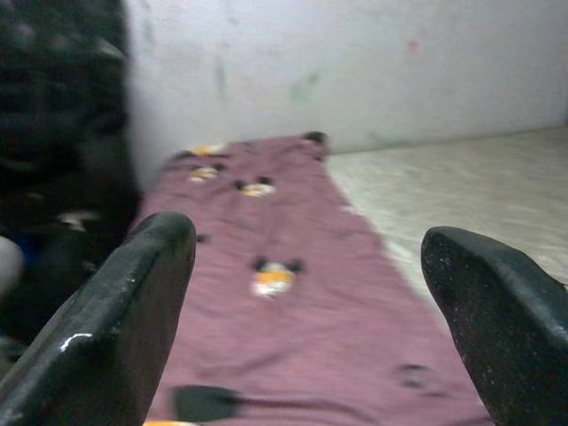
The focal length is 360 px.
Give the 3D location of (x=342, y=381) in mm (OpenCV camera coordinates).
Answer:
(78, 232, 498)

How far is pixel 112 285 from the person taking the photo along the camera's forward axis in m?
0.06

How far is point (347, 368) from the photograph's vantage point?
51.6 centimetres

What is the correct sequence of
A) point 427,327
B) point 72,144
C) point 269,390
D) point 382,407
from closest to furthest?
point 382,407, point 269,390, point 427,327, point 72,144

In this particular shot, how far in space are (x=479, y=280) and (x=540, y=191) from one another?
1.17 m

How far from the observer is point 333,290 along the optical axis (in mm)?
674

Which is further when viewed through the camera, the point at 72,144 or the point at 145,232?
the point at 72,144

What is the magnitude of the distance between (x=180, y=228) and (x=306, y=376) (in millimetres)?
482

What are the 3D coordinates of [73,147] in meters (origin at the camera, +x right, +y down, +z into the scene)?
(-0.585, -0.180, 0.992)

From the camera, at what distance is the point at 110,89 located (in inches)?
40.57

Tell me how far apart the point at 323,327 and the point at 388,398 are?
0.15 m

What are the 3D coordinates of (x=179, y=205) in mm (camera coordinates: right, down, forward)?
(-311, -22, 1059)

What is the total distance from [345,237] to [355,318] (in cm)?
26.0

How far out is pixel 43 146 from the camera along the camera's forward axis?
0.96 m

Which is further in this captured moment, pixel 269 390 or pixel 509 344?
pixel 269 390

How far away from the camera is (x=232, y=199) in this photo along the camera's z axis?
1.06 meters

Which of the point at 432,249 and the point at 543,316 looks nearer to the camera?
the point at 543,316

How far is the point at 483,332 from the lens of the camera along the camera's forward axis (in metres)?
0.07

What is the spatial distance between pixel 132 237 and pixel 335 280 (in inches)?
25.47

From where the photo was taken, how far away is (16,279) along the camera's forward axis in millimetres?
835

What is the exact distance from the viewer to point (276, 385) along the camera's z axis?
50.3 centimetres

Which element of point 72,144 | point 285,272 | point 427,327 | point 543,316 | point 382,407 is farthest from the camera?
point 72,144

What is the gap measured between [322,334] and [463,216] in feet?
1.82
